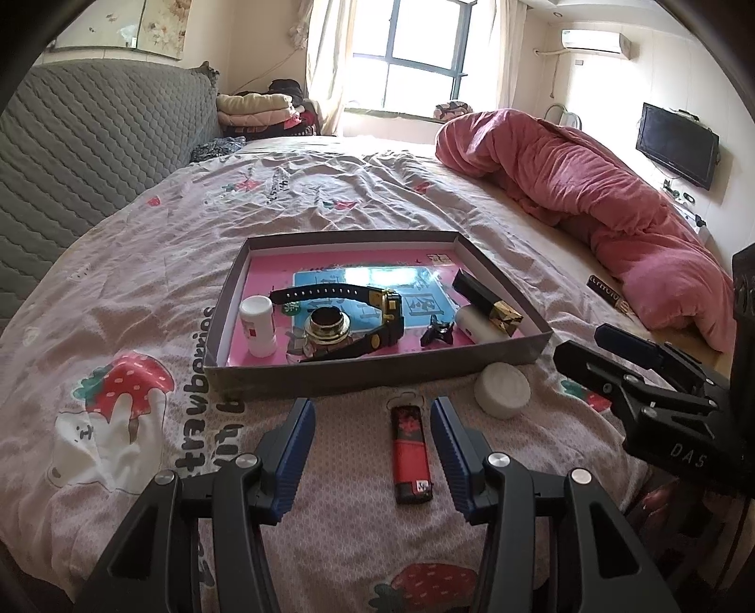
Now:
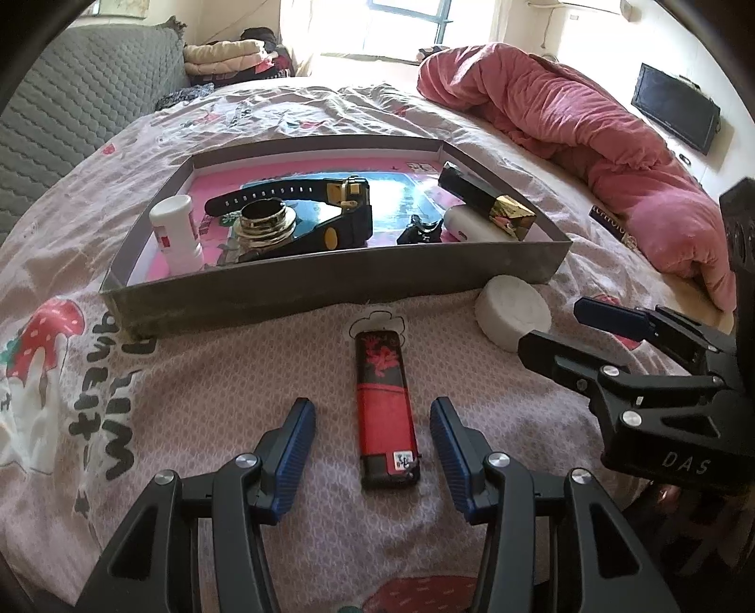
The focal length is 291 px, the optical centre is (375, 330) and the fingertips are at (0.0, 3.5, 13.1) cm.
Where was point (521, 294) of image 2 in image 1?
[508, 376]
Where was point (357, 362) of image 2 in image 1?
[392, 426]
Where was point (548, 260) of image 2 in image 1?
[532, 347]
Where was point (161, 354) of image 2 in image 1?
[250, 414]
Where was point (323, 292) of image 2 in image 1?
[370, 380]
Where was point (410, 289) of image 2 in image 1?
[429, 376]
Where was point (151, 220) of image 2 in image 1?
[243, 317]
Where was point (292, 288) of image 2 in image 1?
[350, 377]
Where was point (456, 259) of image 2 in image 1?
[463, 355]
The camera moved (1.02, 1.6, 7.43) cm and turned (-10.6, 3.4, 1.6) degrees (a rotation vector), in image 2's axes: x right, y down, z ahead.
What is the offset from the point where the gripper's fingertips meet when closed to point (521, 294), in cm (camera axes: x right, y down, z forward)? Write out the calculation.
Same point in image 1: (508, 376)
Lens distortion: small
With the camera's turn undone = (508, 376) rotated by (10.6, -3.4, -1.6) degrees = (487, 318)
Shift in x = 487 - 521 = -34 px
Pixels from centre = 487 - 375 = 112 px
Depth = (focal length * move right - pixels from centre * move ahead) / shift = (291 * 1.02 - 112 * 7.43) / (-34) = (296.82 - 832.16) / (-34) = -535.34 / (-34) = 15.7 cm
Right of the camera ~ 8.7 cm
Down from the camera ~ -2.1 cm
Offset = (right, down, depth) - fingertips = (8.7, -2.1, 15.7) - (0.0, 3.5, 13.1) = (8.7, -5.6, 2.6) cm
Between the fingers? no
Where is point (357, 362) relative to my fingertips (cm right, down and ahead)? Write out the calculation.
Same point in image 1: (392, 426)
Lens distortion: too large to triangulate
Estimated depth ~ 13.8 cm
Right of the camera = (x - centre x) * depth / focal length = (357 - 375) * 13.8 / 291 = -0.9 cm
Down from the camera = (y - centre y) * depth / focal length = (362 - 330) * 13.8 / 291 = 1.5 cm
Offset = (right, down, depth) - fingertips = (-0.9, 1.5, 13.8) - (0.0, 3.5, 13.1) = (-0.9, -2.0, 0.7) cm
Between the fingers? maybe
